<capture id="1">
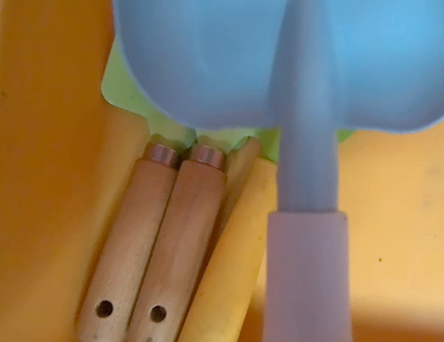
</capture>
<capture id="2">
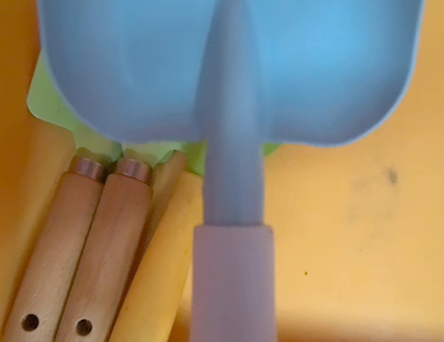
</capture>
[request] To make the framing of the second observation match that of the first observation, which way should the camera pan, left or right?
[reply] Left.
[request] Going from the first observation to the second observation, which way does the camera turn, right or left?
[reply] Right.
